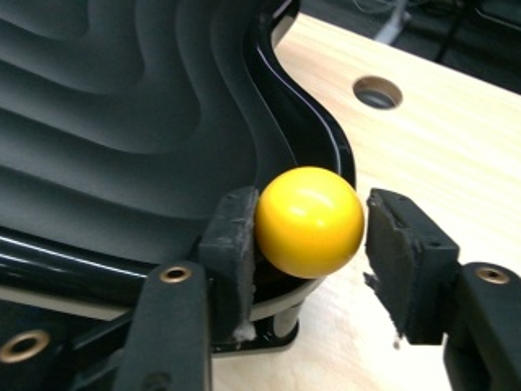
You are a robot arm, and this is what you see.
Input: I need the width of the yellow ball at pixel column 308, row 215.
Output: About 0.031 m
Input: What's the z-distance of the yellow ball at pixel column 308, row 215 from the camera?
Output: About 0.093 m
